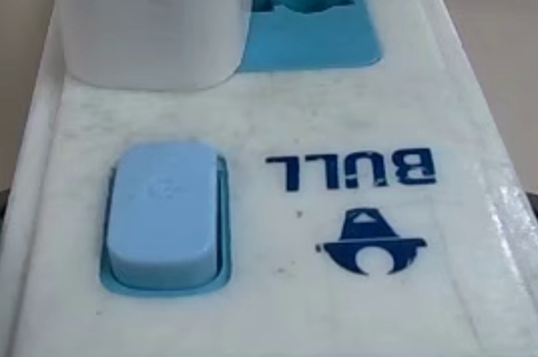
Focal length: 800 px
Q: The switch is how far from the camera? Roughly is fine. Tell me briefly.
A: The camera sees the switch at a depth of 8 cm.
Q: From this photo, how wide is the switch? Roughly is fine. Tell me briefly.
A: To fit around the switch, the fingers should spread 1 cm.
